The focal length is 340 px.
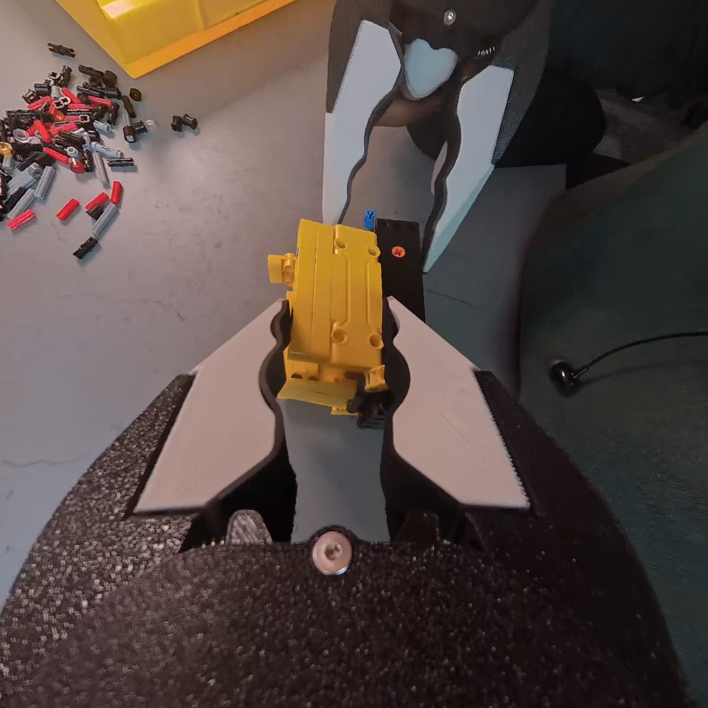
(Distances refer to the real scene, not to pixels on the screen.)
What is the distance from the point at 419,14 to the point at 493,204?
0.158 m

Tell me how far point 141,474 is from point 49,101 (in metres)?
0.304

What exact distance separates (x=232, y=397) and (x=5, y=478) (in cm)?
18.8

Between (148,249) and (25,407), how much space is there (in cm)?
11.5

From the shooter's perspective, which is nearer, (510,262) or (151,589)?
(151,589)

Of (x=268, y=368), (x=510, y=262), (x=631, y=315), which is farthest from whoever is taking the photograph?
(x=510, y=262)

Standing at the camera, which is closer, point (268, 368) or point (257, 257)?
point (268, 368)

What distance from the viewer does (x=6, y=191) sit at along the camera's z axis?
0.661ft

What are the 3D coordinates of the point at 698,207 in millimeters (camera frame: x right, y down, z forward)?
(167, -72, 168)

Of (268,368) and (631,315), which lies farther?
(631,315)

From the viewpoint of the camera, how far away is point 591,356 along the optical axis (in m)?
0.194

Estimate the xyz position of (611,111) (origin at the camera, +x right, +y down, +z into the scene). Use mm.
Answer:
(236, -224, 311)

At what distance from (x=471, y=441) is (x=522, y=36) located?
7.51 inches

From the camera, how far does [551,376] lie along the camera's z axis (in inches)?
8.25

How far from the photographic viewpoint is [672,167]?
0.186 m

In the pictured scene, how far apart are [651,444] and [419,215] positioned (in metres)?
0.199

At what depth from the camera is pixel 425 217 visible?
263 mm

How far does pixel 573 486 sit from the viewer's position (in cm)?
6.9

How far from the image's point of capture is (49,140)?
21.3 cm

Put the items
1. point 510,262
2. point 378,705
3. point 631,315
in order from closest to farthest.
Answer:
point 378,705, point 631,315, point 510,262

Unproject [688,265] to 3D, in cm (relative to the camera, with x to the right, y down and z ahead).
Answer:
(15.9, -4.3, 16.6)

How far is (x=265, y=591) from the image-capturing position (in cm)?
4.9

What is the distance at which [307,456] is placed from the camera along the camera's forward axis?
0.210m
